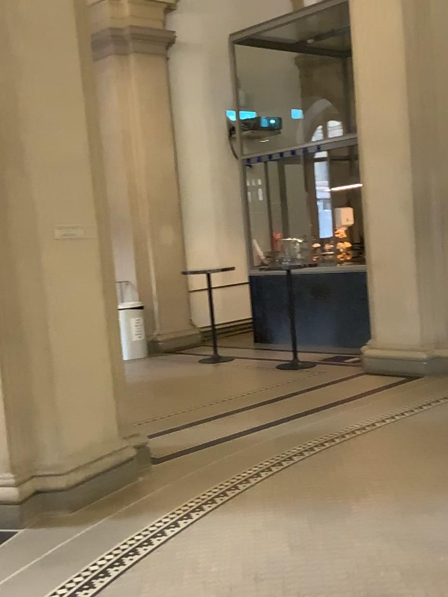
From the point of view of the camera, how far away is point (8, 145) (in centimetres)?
449

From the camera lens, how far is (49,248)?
459cm

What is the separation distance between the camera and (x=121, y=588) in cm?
342

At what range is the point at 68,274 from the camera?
4.70 metres

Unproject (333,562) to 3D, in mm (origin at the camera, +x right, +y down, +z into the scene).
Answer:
(481, 1155, 3524)

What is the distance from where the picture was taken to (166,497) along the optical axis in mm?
4560

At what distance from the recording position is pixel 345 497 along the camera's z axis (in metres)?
4.35

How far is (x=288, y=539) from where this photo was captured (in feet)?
12.6

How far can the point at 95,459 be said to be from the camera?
4907 mm

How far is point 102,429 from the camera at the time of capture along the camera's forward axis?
496 cm
